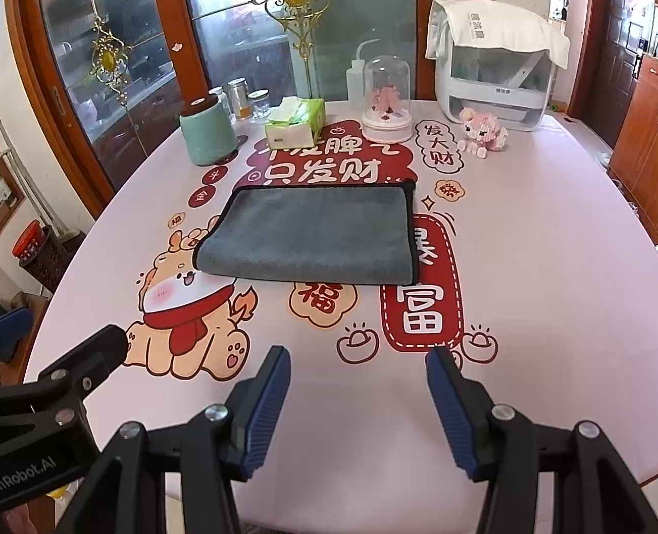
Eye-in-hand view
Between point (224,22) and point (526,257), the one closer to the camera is point (526,257).
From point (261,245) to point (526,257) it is 36.3 centimeters.
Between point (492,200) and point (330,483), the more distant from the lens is point (492,200).
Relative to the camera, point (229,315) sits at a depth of 36.4 centimeters.
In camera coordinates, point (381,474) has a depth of 23.2 centimeters.
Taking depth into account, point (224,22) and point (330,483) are 98.7 centimeters apart.
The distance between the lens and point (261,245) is 41.2 centimeters.
